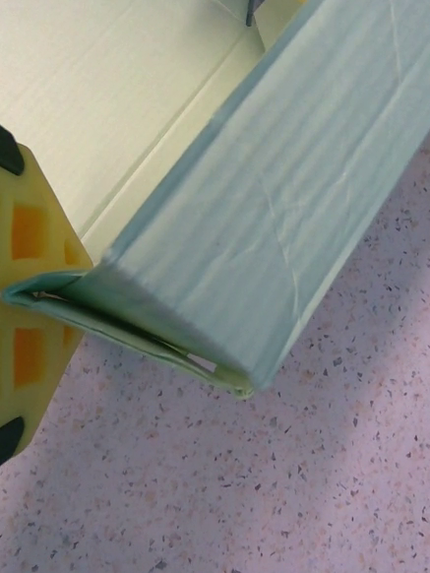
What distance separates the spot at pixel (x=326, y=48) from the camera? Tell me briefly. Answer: About 7.4 cm.
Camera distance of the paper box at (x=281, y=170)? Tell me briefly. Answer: About 7.3 cm.
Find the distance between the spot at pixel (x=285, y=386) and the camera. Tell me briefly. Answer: 17.0 cm, roughly.
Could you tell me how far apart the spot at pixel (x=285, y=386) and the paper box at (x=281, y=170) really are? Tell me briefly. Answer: Straight line: 11.9 cm.
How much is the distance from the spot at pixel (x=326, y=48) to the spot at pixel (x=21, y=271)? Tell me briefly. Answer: Estimated: 7.0 cm.
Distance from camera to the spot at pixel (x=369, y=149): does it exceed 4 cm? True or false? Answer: true
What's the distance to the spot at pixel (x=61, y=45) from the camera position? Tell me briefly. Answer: 15.5 cm, roughly.
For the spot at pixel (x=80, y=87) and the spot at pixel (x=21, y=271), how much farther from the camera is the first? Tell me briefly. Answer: About 9.0 cm further away.
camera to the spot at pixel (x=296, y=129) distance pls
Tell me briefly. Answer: About 7.3 cm from the camera.
